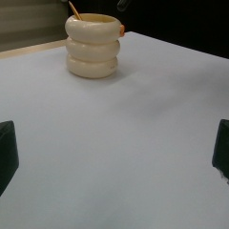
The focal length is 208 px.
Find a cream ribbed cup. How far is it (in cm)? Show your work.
Pixel: (93, 45)
Edges: (66, 42), (119, 49)
Apparent span = √((119 - 66)² + (49 - 42)²) = 53 px
True span ≈ 9.6 cm
Depth = focal length · true span / apparent span = 208 · 9.6 / 53 = 37.7 cm
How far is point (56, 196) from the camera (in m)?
0.188
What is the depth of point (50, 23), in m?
1.735
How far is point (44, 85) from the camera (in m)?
0.358
